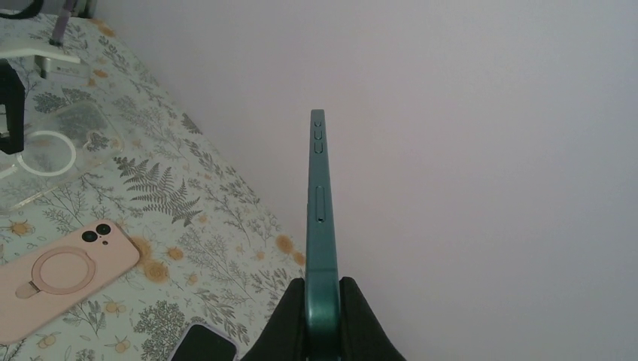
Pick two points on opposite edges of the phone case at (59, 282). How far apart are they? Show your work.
Physical span: about 7.6 cm
Edges: (38, 248), (73, 304)
Apparent span = sqrt((73 - 38)^2 + (304 - 248)^2) = 66 px
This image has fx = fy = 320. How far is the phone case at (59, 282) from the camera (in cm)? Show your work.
Distance = focal length * physical span / apparent span = 320 * 7.6 / 66 = 36.8 cm
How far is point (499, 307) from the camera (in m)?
0.515
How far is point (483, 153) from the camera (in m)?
0.451
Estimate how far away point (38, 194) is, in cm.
40.1
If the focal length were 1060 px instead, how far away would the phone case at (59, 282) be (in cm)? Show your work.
Distance = focal length * physical span / apparent span = 1060 * 7.6 / 66 = 122.1 cm
